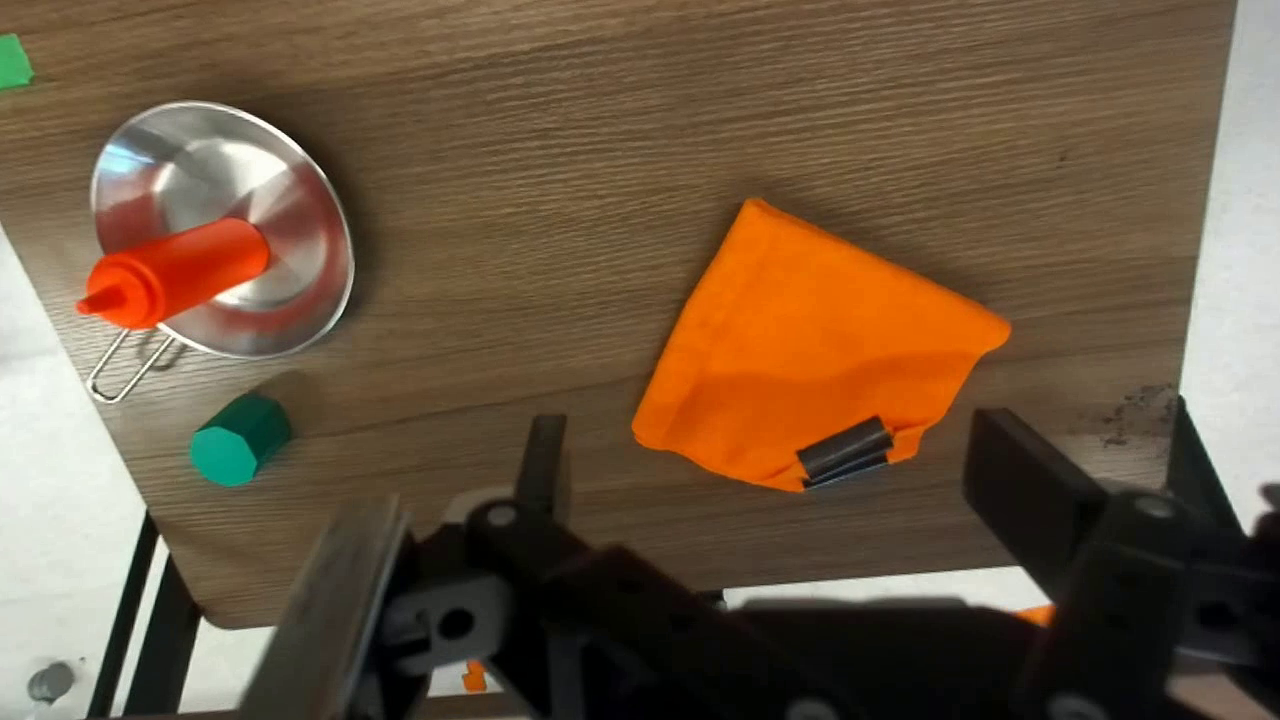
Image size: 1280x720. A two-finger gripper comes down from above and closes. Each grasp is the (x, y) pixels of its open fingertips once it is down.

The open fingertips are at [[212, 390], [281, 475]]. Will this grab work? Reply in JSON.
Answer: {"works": true}

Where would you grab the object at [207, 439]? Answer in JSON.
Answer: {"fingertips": [[207, 398], [288, 466]]}

